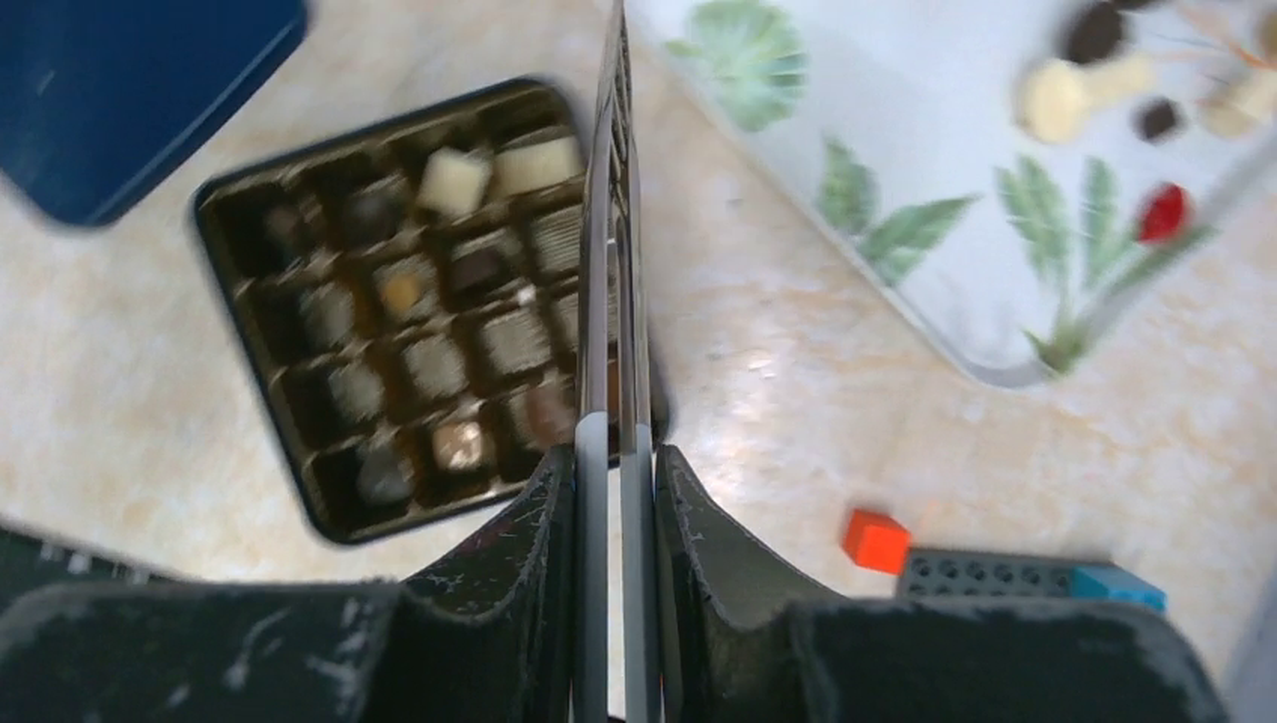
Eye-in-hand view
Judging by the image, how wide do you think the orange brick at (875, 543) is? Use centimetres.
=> 3.2 centimetres
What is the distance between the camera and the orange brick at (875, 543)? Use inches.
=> 13.8 inches
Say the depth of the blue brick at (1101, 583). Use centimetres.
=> 35.0 centimetres
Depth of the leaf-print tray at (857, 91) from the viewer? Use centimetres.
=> 33.8 centimetres
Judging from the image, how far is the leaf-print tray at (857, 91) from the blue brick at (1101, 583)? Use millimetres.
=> 296 millimetres
